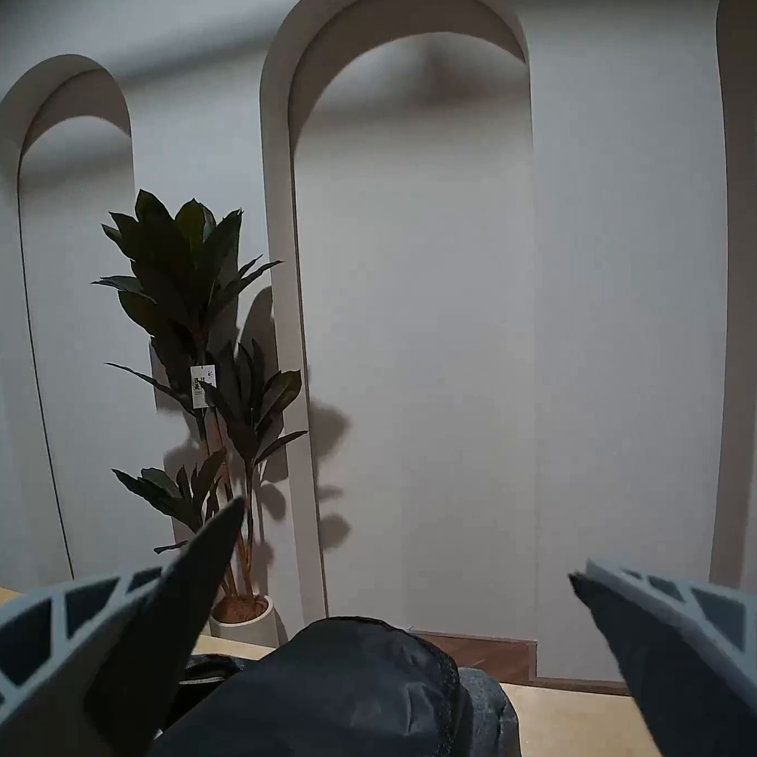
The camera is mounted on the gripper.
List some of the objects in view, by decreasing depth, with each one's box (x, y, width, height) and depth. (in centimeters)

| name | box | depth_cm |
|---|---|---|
| white plant pot | [208, 601, 73, 47] | 173.2 |
| green potted plant | [97, 190, 209, 456] | 144.4 |

